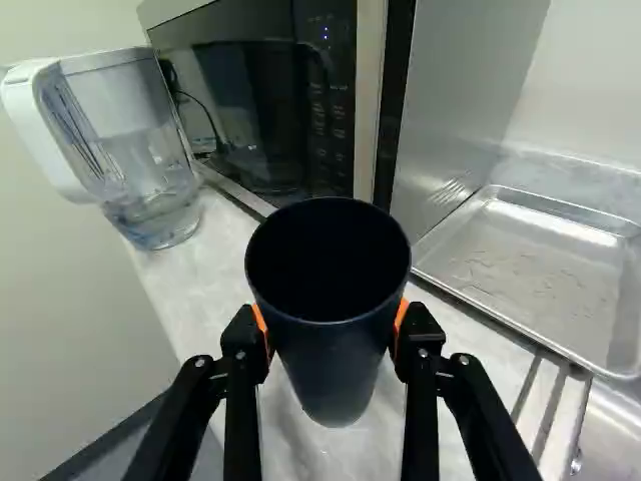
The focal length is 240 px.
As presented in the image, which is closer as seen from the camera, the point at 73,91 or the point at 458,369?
the point at 458,369

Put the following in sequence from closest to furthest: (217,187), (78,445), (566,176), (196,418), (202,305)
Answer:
(196,418) → (202,305) → (566,176) → (217,187) → (78,445)

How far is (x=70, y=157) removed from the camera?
0.231m

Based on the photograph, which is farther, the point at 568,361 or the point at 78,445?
the point at 78,445

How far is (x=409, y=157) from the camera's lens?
0.216m

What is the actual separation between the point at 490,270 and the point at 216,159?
19.25 inches

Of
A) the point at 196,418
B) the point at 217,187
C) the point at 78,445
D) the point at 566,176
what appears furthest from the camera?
the point at 78,445

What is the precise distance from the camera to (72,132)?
24.1 centimetres

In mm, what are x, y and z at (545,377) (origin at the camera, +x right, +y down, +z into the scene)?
(199, 116, 215)

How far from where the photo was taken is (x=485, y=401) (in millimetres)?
98

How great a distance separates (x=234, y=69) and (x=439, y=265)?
0.350 meters

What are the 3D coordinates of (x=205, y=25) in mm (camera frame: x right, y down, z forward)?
(-139, -255, 259)

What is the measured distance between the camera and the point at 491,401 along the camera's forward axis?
0.323 feet

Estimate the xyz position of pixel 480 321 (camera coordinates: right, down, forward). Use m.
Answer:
(0.167, 0.077, 0.263)

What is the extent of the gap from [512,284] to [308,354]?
31.0cm

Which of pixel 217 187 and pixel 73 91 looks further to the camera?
pixel 217 187

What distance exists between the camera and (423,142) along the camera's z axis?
0.726ft

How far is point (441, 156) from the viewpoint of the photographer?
0.869 feet

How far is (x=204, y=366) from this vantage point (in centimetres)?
11.8

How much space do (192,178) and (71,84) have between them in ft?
0.624

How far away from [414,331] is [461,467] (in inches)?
5.44

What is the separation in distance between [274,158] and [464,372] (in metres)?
0.287

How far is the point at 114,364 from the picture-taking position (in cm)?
78.2
